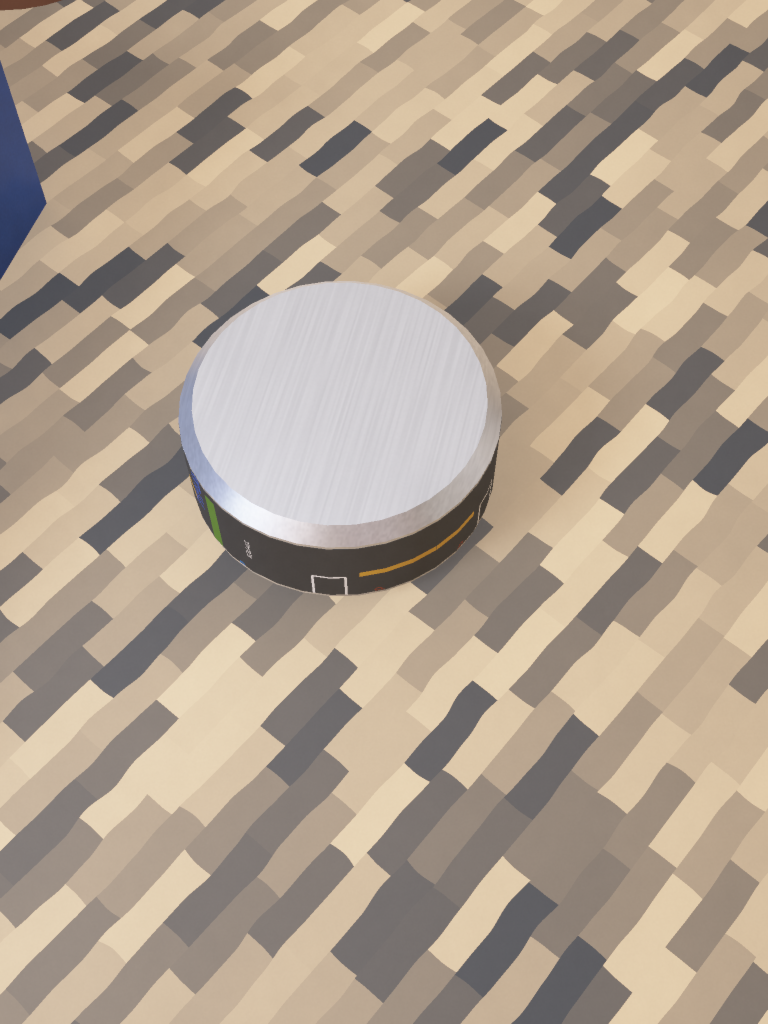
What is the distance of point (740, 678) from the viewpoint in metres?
0.33

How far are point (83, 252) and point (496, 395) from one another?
151 millimetres

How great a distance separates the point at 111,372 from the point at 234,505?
0.279 ft

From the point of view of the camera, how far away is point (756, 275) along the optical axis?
1.305 ft

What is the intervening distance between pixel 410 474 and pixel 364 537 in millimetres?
20

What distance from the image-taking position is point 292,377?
0.34 metres

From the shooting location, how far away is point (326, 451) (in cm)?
32.4

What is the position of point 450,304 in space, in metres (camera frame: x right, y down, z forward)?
(0.020, -0.064, 0.392)

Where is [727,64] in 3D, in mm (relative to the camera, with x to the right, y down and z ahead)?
(120, -156, 446)

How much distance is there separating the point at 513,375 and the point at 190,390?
100 millimetres

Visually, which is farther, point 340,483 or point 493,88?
point 493,88

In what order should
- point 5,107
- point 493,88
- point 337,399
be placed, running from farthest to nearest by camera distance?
point 493,88
point 5,107
point 337,399

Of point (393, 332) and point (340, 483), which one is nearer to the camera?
point (340, 483)

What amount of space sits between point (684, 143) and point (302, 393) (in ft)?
0.59

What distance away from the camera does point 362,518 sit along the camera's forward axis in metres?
0.31

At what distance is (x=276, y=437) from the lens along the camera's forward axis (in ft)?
1.07

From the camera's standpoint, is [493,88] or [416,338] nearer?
[416,338]

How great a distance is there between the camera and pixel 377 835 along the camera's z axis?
0.31 m

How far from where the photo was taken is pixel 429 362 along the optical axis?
338 mm

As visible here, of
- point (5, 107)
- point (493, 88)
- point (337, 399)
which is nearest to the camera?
point (337, 399)

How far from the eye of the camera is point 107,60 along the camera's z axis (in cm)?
44.8

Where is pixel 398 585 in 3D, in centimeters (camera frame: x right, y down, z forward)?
(0.4, 2.0, 33.9)

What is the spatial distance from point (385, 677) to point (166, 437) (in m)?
0.10
